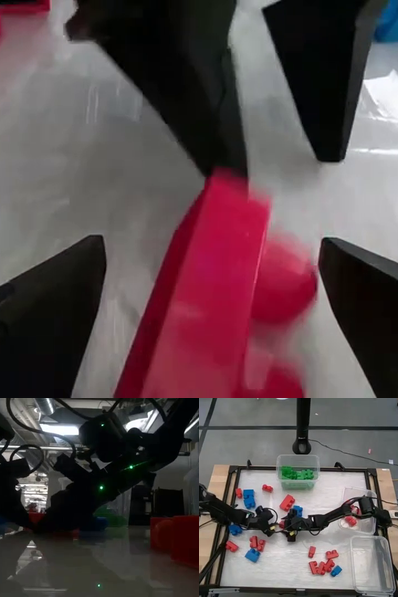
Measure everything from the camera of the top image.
### Measure how far the red block at (x=204, y=299) is from the gripper's fingertips.
A) 8 mm
B) 33 mm
C) 4 mm
D) 17 mm
B

